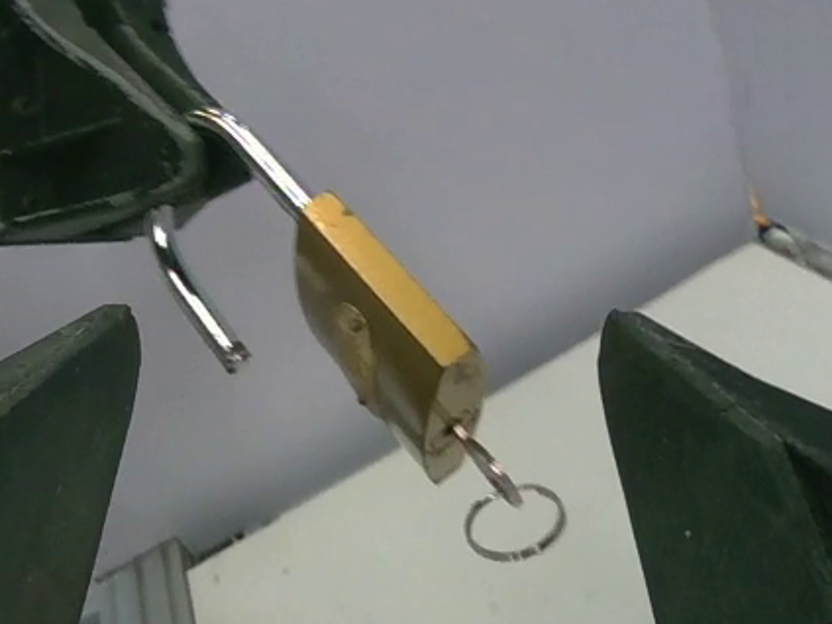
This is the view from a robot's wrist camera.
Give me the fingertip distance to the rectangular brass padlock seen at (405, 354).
Approx. 2.6 cm
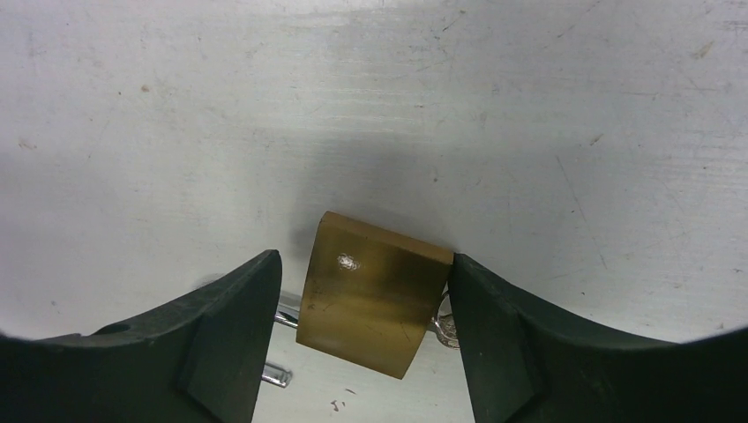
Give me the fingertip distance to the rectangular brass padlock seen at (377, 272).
Approx. 1.1 cm
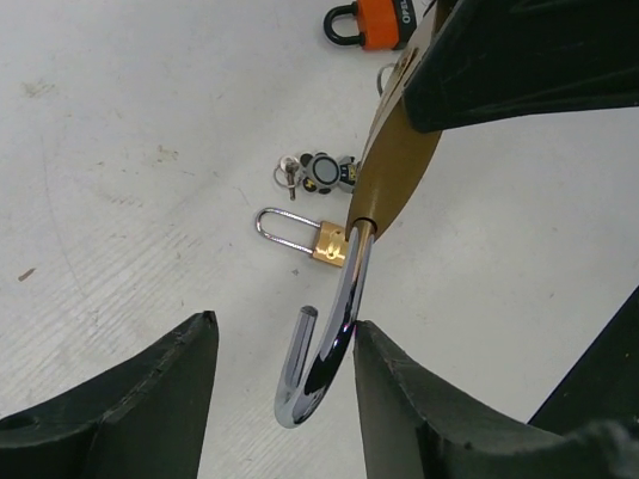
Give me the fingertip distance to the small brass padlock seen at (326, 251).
Approx. 24.1 cm
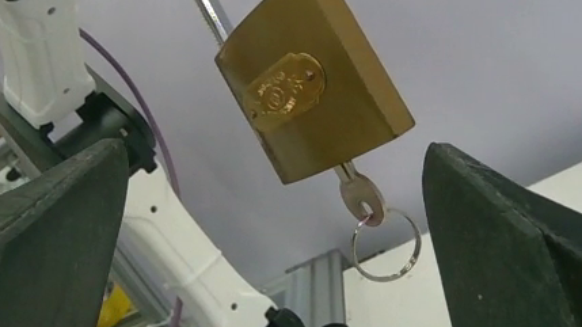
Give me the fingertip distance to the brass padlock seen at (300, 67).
Approx. 2.5 cm
